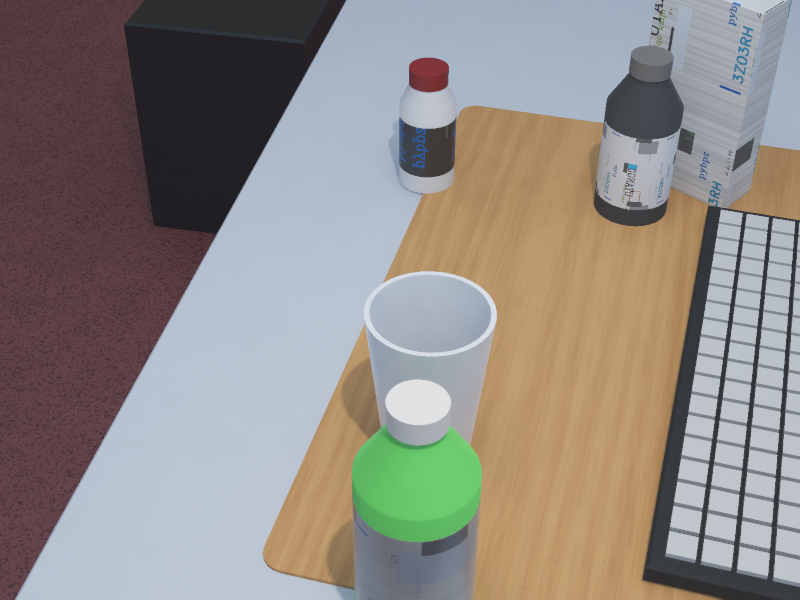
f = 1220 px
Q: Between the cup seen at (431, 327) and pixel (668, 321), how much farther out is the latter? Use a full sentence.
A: From the camera, pixel (668, 321) is more distant than the cup seen at (431, 327) by 116mm.
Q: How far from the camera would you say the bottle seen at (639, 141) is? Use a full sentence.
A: Along the camera's viewing axis, the bottle seen at (639, 141) is 879mm out.
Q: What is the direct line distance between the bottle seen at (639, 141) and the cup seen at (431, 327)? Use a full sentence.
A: The segment joining the bottle seen at (639, 141) and the cup seen at (431, 327) has a length of 255mm.
